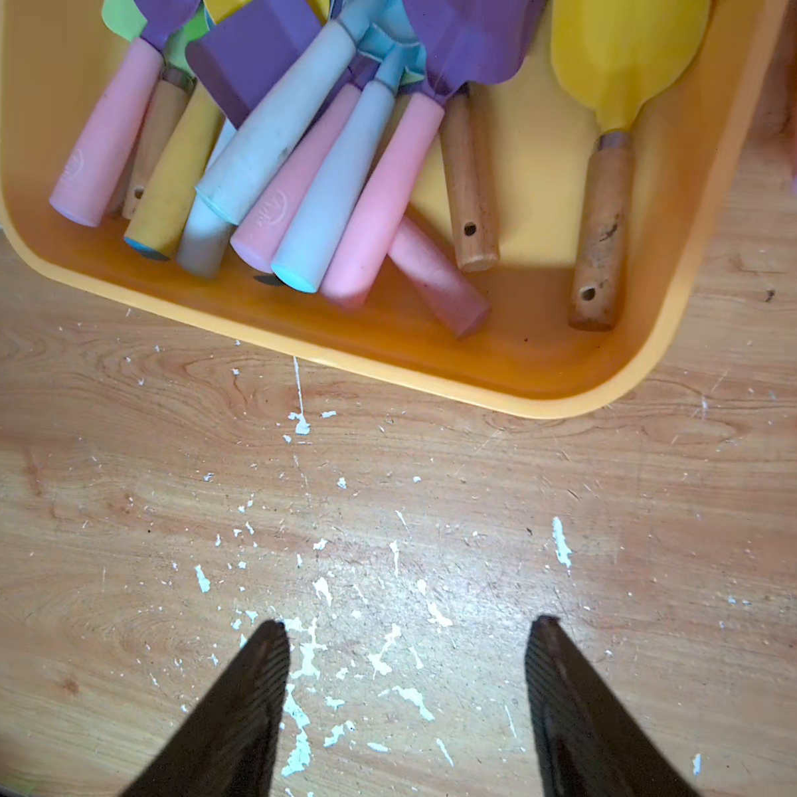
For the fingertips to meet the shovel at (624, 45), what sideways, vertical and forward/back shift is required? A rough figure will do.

right: 10 cm, up: 13 cm and forward: 20 cm

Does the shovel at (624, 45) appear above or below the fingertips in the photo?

above

